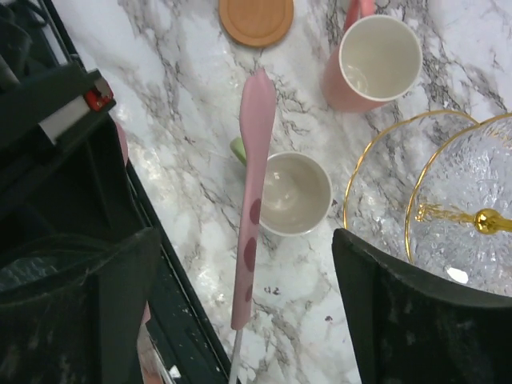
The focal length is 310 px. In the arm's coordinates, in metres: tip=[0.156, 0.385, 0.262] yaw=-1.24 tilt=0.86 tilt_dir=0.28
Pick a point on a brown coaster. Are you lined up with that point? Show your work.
Brown coaster: pixel (257, 23)
Spot straight below the gripper: (246, 235)
Error right in the picture ≈ 0.020 m
Error up in the picture ≈ 0.221 m
Picture right, in the arm's axes = (cos(yaw), sin(yaw)) = (cos(-1.24), sin(-1.24)) = (0.325, -0.946)
Picture up, in the arm's axes = (-sin(yaw), cos(yaw)) = (0.946, 0.325)
Move = error right × picture right + error up × picture up = 0.020 × (0.325, -0.946) + 0.221 × (0.946, 0.325) = (0.216, 0.053) m
Target = tip + move = (0.156, 0.385) + (0.216, 0.053) = (0.372, 0.438) m
Length of the move = √(0.216² + 0.053²) = 0.222 m
Lined up (within 0.02 m)? 0.222 ≥ 0.02, so no
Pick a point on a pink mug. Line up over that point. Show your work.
Pink mug: pixel (374, 66)
Spot straight below the gripper: (246, 235)
Error right in the picture ≈ 0.153 m
Error up in the picture ≈ 0.163 m
Picture right, in the arm's axes = (cos(yaw), sin(yaw)) = (cos(-1.24), sin(-1.24)) = (0.325, -0.946)
Picture up, in the arm's axes = (-sin(yaw), cos(yaw)) = (0.946, 0.325)
Move = error right × picture right + error up × picture up = 0.153 × (0.325, -0.946) + 0.163 × (0.946, 0.325) = (0.204, -0.092) m
Target = tip + move = (0.156, 0.385) + (0.204, -0.092) = (0.360, 0.293) m
Length of the move = √(0.204² + (-0.092)²) = 0.224 m
Lined up to begin with (within 0.02 m)? 0.224 ≥ 0.02, so no
